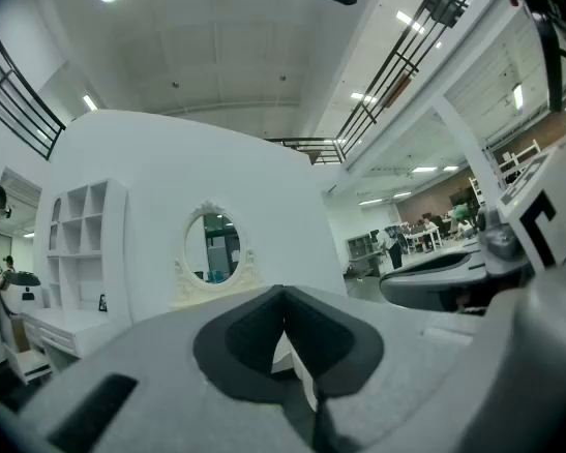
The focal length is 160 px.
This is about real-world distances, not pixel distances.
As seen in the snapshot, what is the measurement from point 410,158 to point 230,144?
4.804 meters

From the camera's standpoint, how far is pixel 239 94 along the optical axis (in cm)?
366.2

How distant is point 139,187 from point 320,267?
1.780 meters

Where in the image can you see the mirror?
(212, 247)

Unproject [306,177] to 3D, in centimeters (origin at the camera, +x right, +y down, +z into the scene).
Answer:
(23.8, -48.7, 149.1)

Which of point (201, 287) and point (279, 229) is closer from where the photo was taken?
point (201, 287)

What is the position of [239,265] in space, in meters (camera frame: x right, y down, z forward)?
(-0.321, 0.292, 1.133)

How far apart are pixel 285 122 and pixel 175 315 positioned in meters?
6.306

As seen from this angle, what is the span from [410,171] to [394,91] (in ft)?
9.267

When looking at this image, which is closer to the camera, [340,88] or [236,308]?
[236,308]

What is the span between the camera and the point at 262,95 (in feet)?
12.725

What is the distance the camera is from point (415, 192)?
472.9cm

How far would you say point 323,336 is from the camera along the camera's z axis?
74mm

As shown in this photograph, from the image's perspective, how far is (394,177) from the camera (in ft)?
13.089

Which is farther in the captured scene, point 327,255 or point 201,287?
point 327,255

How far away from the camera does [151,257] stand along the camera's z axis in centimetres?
102.7

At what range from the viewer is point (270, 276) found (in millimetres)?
1178

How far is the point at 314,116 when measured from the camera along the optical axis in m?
4.272
